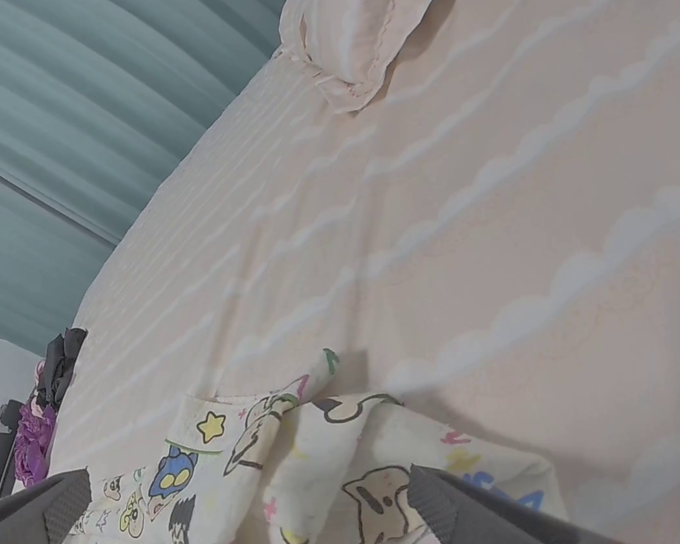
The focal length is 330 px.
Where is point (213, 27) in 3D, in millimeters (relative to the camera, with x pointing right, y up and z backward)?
(-432, 993, -1123)

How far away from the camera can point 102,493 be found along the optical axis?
252 millimetres

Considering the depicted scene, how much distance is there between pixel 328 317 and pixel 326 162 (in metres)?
0.169

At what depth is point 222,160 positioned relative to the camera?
63.9 centimetres

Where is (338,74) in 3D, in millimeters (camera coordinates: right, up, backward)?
(9, 228, -372)

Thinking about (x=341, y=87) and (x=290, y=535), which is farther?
(x=341, y=87)

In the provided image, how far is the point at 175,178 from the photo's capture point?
1.057m

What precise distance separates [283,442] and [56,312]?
2.577m

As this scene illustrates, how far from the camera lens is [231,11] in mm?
1123

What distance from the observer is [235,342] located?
0.827 feet

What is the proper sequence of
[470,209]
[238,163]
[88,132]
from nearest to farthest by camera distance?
[470,209], [238,163], [88,132]

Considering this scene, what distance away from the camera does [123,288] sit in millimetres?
706

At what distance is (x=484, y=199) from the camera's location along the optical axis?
0.180m

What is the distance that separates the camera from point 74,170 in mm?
1281

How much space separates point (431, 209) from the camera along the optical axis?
0.202 metres

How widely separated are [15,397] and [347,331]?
298.5cm

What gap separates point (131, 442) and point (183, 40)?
1453mm

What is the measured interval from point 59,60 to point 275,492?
1718 mm

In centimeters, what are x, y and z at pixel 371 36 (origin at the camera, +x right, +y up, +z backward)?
(4.5, 24.4, -32.5)

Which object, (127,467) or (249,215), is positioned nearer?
(127,467)

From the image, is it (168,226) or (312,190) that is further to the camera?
(168,226)

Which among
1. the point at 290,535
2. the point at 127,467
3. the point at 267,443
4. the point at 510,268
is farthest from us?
the point at 127,467

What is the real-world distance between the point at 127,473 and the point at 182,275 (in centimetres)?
26.7
